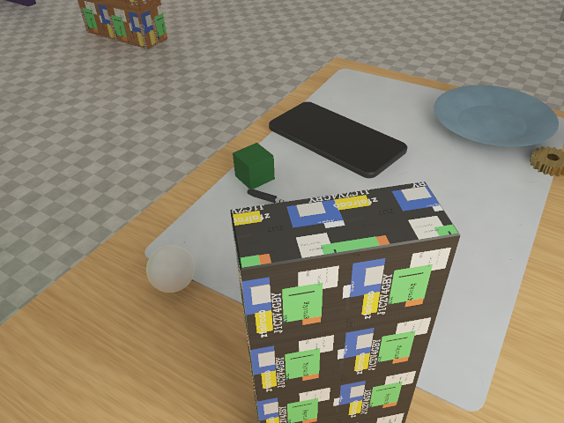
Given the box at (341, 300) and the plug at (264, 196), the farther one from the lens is the plug.
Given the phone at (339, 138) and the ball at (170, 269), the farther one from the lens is the phone.
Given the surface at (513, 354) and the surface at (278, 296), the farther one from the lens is the surface at (513, 354).
